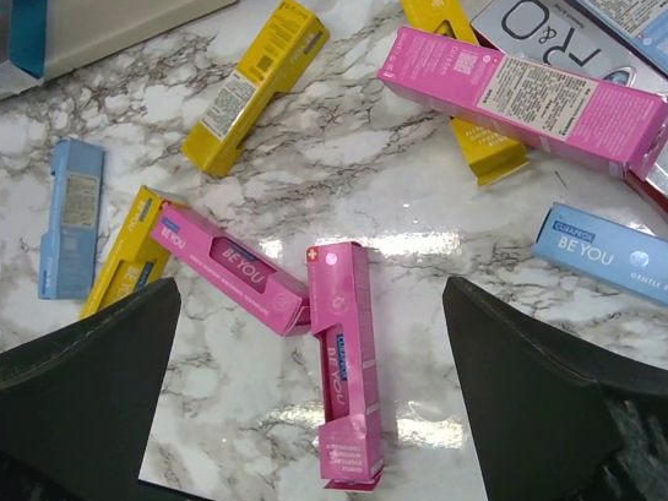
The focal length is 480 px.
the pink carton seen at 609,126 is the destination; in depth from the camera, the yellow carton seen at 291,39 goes closer
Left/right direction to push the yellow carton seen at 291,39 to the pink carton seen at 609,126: right.
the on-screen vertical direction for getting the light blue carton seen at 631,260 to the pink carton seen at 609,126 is up
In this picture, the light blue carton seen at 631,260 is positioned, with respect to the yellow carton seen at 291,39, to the right.
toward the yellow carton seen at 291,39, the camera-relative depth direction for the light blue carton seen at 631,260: farther
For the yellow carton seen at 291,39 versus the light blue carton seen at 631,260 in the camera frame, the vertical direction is up.
